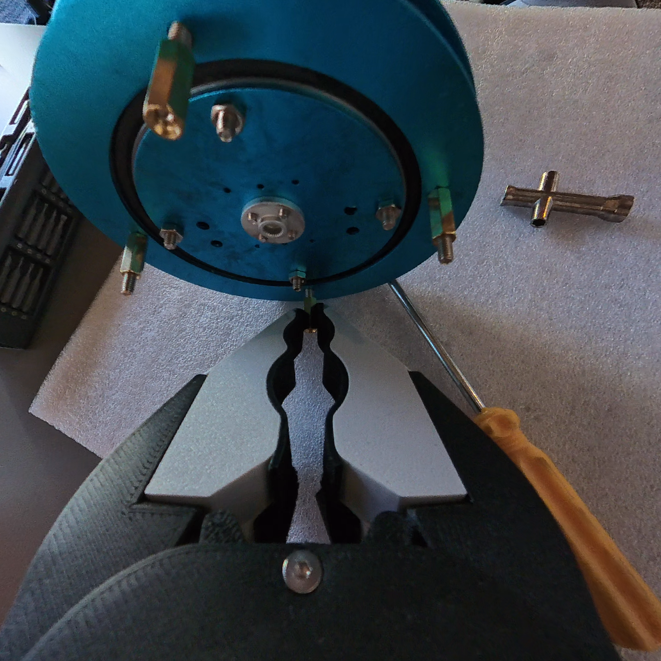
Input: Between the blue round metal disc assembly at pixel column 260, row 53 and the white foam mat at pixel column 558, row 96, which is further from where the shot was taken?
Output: The white foam mat.
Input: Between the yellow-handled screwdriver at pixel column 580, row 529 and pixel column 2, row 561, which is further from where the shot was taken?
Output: Pixel column 2, row 561.
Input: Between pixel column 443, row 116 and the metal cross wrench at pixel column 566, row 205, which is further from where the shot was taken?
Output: The metal cross wrench at pixel column 566, row 205.
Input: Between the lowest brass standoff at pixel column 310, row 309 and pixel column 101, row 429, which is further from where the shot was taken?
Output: Pixel column 101, row 429.
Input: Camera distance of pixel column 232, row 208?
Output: 0.095 m.
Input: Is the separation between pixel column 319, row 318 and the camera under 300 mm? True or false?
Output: True.
